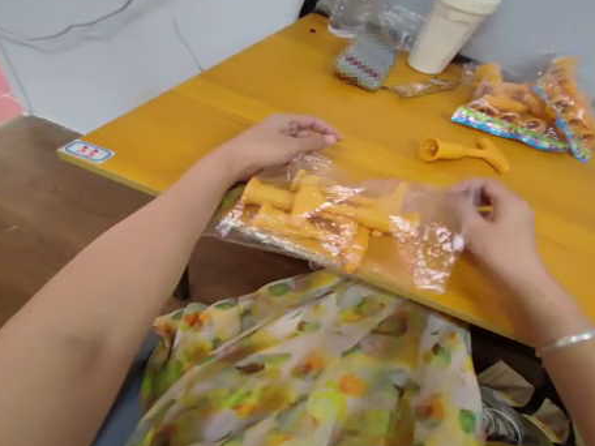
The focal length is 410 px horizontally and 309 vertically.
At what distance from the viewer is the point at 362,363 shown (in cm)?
43.0

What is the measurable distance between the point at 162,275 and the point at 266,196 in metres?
0.13

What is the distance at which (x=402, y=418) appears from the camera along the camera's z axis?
1.334ft

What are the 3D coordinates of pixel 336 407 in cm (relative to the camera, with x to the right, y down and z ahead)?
(3.7, 23.0, 37.6)

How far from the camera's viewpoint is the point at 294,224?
1.170ft

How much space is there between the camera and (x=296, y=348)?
1.622 ft

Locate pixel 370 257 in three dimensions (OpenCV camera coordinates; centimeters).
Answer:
(6.9, 4.4, 38.7)

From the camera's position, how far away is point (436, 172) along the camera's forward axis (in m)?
0.50

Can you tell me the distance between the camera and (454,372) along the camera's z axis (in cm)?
47.2

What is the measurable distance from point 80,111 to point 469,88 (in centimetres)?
120.7

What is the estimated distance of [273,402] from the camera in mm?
424

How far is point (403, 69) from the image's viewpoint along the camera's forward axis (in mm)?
677

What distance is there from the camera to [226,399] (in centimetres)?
43.0

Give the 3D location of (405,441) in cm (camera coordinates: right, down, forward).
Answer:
(10.6, 28.2, 38.6)
